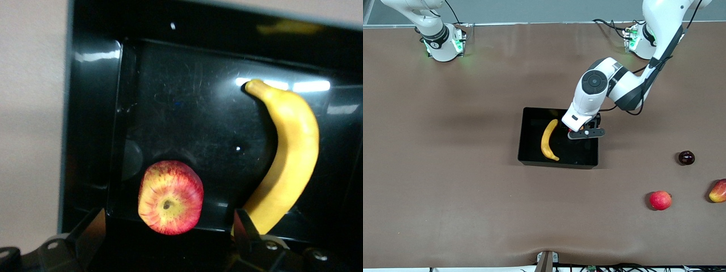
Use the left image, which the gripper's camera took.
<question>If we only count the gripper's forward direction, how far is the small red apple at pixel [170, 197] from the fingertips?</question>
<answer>42 mm</answer>
